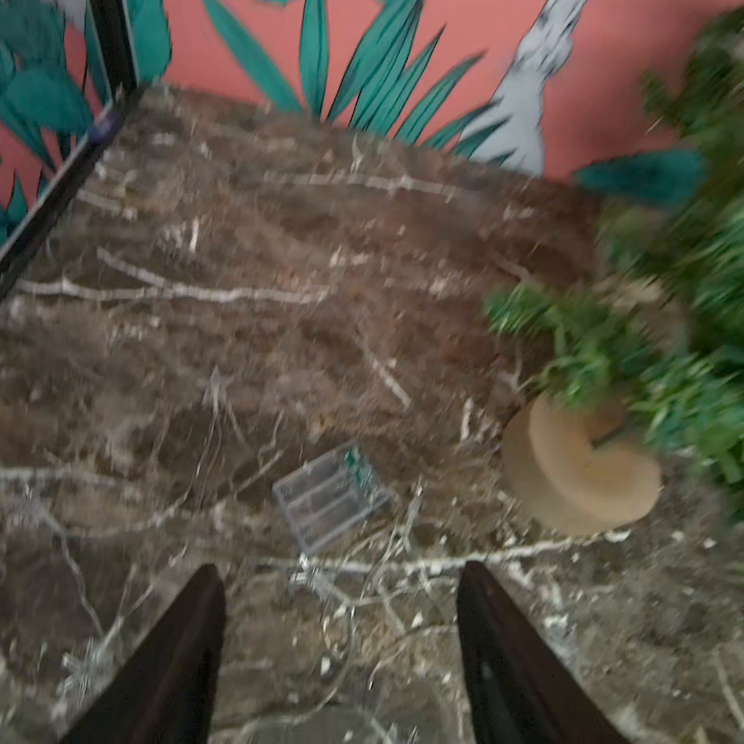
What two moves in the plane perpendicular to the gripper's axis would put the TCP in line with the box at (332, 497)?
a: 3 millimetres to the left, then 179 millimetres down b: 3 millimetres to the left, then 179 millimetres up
a
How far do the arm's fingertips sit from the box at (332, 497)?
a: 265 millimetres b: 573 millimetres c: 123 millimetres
a
